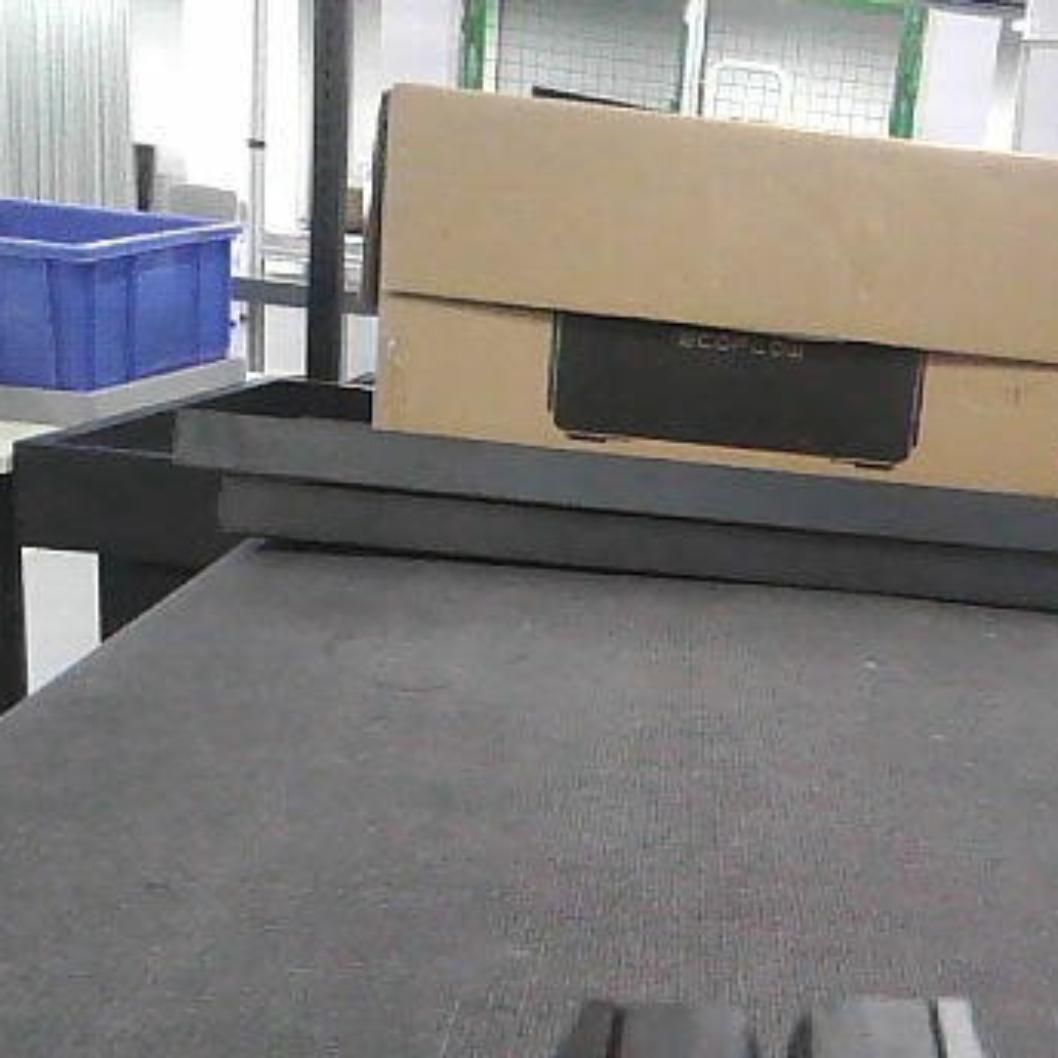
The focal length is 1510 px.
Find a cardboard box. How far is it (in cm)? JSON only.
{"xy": [641, 284], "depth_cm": 96.3}
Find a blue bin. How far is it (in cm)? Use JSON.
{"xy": [53, 293], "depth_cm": 148.7}
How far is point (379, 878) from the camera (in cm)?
53.9
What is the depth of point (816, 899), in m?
0.56
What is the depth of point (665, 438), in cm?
98.8
